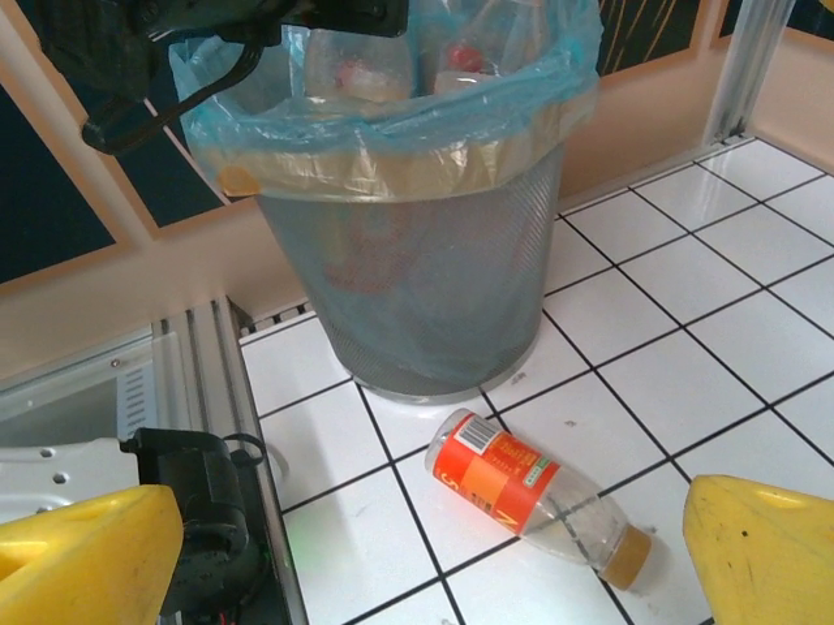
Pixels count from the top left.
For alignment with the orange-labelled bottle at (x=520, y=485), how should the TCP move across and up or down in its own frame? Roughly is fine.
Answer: 3 inches right, 7 inches down
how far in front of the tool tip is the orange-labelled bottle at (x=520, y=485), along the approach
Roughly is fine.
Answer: 8 inches
